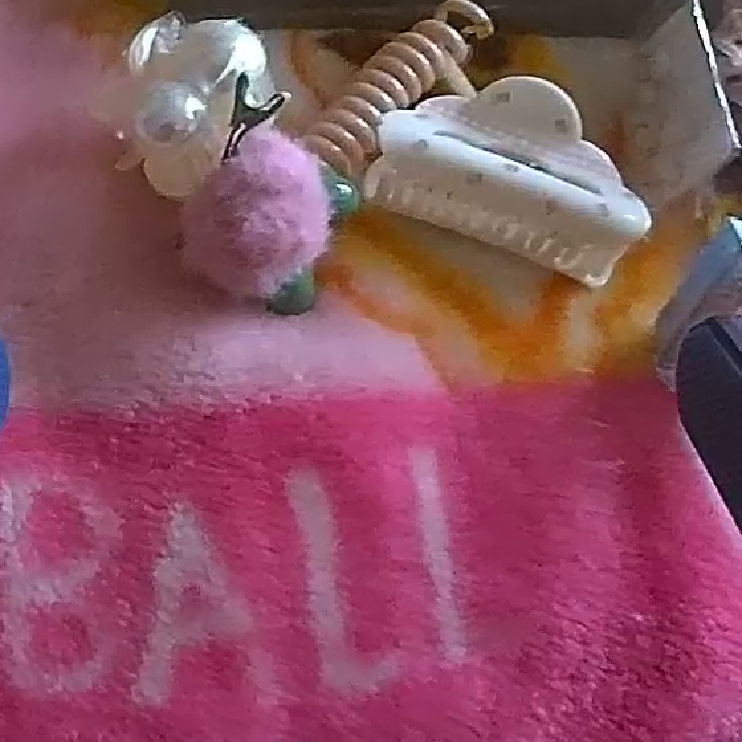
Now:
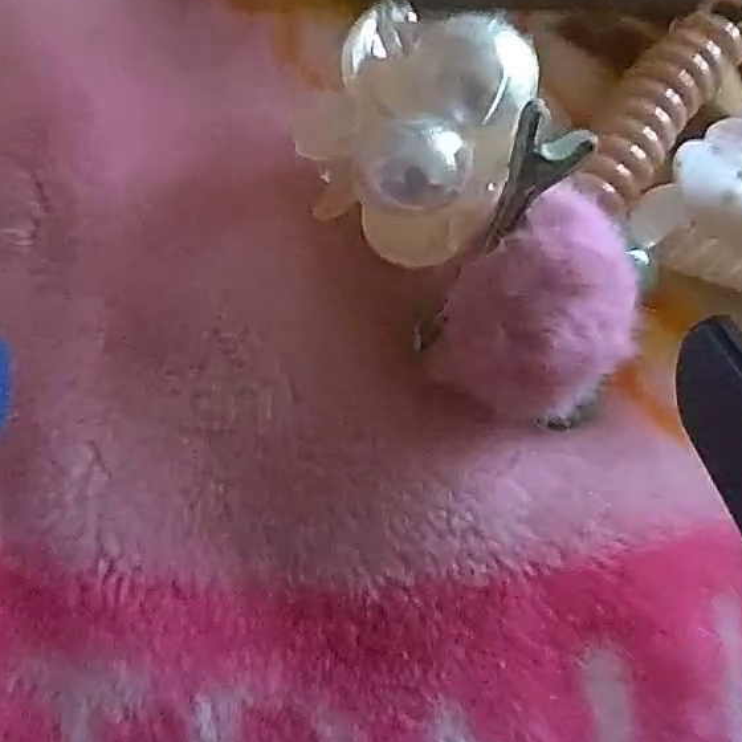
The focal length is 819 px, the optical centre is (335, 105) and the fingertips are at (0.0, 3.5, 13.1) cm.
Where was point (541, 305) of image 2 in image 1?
[238, 202]
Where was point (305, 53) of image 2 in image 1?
[124, 60]
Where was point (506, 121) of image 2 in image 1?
[230, 85]
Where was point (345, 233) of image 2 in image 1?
[136, 179]
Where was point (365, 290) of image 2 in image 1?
[148, 216]
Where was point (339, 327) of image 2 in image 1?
[125, 238]
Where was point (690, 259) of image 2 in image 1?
[404, 201]
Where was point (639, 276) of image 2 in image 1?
[336, 197]
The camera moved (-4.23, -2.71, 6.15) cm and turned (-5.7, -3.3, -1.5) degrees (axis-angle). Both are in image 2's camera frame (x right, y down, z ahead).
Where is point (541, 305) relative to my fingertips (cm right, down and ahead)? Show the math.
Same point in image 1: (238, 202)
Lens distortion: small
With the camera's turn undone = (238, 202) rotated by (5.7, 3.3, 1.5) degrees = (285, 118)
Parallax in x = 285 - 541 = -256 px
Pixels from centre = 285 - 335 = -50 px
Depth = (focal length * move right - pixels from centre * move ahead) / parallax = (819 * (-4.23) - (-50) * 6.15) / (-256) = (-3464.37 - (-307.5)) / (-256) = -3156.87 / (-256) = 12.3 cm
Right of the camera ~ 3.2 cm
Down from the camera ~ 3.2 cm
From the fingertips = (right, down, depth) - fingertips = (3.2, 3.2, 12.3) - (0.0, 3.5, 13.1) = (3.2, -0.3, -0.8) cm
Between the fingers? maybe
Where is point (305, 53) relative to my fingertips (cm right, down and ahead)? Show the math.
Same point in image 1: (124, 60)
Lens distortion: small
With the camera's turn undone = (124, 60) rotated by (5.7, 3.3, 1.5) degrees = (174, -26)
Parallax in x = 174 - 305 = -131 px
Pixels from centre = 174 - 335 = -161 px
Depth = (focal length * move right - pixels from centre * move ahead) / parallax = (819 * (-4.23) - (-161) * 6.15) / (-131) = (-3464.37 - (-990.15)) / (-131) = -2474.22 / (-131) = 18.9 cm
Right of the camera = (x - centre x) * depth / focal length = (305 - 335) * 18.9 / 819 = -0.7 cm
Down from the camera = (y - centre y) * depth / focal length = (53 - 105) * 18.9 / 819 = -1.2 cm
From the fingertips = (right, down, depth) - fingertips = (-0.7, -1.2, 18.9) - (0.0, 3.5, 13.1) = (-0.7, -4.7, 5.8) cm
Between the fingers? no
